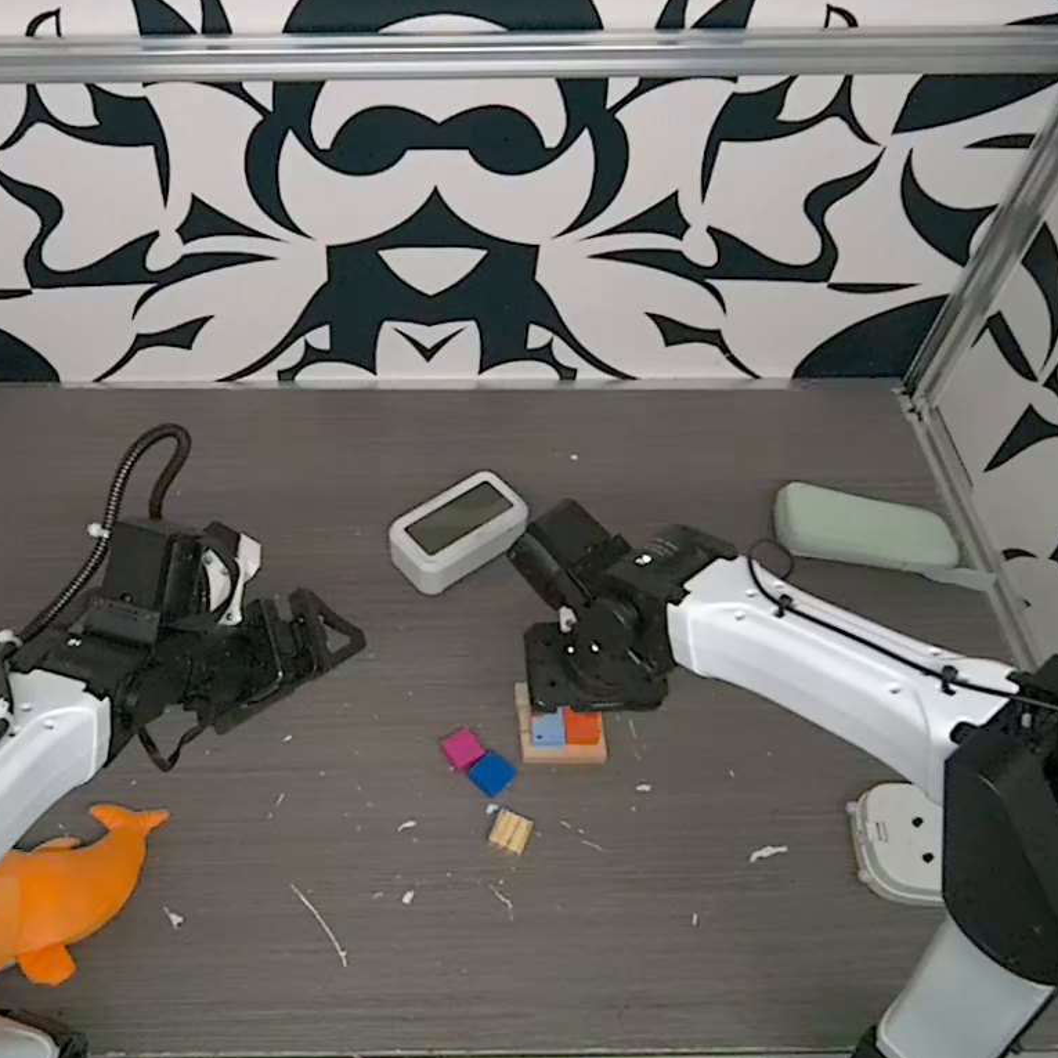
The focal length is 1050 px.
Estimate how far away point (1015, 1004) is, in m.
0.543
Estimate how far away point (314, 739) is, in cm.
95.1
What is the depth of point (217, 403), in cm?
127.0
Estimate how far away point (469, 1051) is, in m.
0.790
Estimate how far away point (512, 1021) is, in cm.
80.3
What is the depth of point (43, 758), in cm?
55.9
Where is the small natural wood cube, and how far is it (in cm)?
(509, 831), 88.3 cm
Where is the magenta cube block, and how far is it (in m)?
(463, 750), 0.939 m
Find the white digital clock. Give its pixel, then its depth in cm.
(463, 527), 104.7 cm
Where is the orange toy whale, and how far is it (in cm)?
(24, 913), 79.6 cm
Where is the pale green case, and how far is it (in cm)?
(837, 522), 108.3 cm
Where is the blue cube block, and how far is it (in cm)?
(491, 773), 93.1 cm
